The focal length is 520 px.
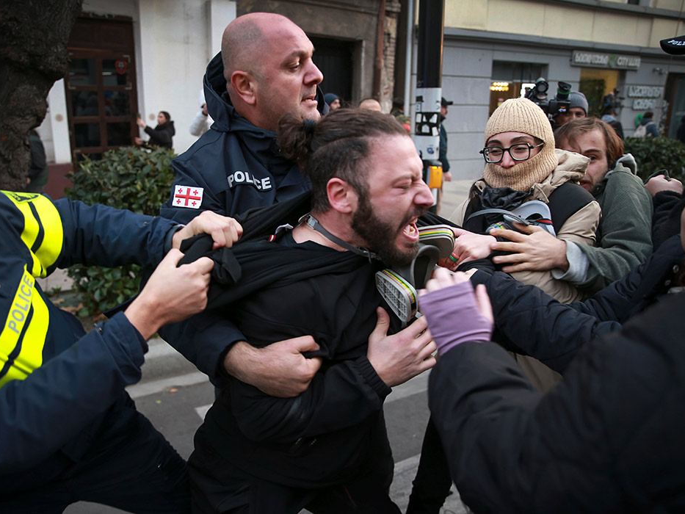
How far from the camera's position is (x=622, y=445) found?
83 centimetres

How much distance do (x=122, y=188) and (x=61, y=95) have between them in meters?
5.19

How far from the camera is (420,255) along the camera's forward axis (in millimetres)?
1766

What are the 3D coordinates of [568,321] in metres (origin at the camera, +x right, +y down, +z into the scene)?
(0.74, 0.21, 1.73)

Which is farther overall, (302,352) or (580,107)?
(580,107)

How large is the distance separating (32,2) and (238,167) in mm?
3261

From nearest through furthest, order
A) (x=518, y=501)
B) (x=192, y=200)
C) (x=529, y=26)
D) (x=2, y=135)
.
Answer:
(x=518, y=501)
(x=192, y=200)
(x=2, y=135)
(x=529, y=26)

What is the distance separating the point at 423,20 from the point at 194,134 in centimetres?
373

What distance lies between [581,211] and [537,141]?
1.18 ft

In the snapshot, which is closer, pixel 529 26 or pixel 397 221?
pixel 397 221

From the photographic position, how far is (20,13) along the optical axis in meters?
4.01

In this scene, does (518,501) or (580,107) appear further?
(580,107)

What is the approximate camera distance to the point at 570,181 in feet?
7.90

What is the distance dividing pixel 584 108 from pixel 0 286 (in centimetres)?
460

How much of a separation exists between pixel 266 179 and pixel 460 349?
51.9 inches

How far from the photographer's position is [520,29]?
1445cm

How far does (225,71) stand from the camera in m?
2.26

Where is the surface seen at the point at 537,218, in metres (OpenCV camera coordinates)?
(0.83, -0.16, 2.24)

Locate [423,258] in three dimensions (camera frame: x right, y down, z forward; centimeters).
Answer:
(27, 0, 178)

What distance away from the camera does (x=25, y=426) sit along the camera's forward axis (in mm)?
1153

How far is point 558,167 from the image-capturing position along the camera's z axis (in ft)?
7.80

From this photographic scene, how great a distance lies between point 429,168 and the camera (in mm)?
6654

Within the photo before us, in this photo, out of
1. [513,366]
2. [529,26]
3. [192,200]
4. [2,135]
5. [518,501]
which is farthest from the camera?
[529,26]
